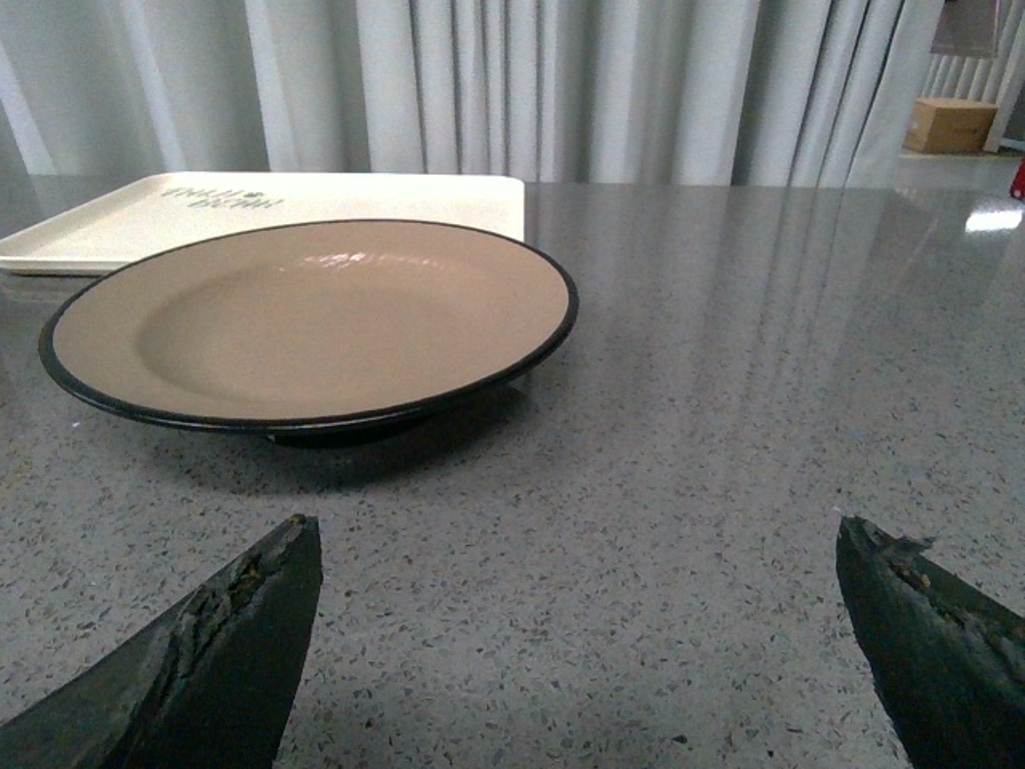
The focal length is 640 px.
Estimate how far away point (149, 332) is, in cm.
28.0
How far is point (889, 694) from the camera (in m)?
0.087
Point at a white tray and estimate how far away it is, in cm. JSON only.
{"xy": [165, 212], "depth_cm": 57.2}
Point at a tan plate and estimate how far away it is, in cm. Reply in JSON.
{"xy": [325, 324], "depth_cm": 32.3}
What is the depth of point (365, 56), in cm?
65.0
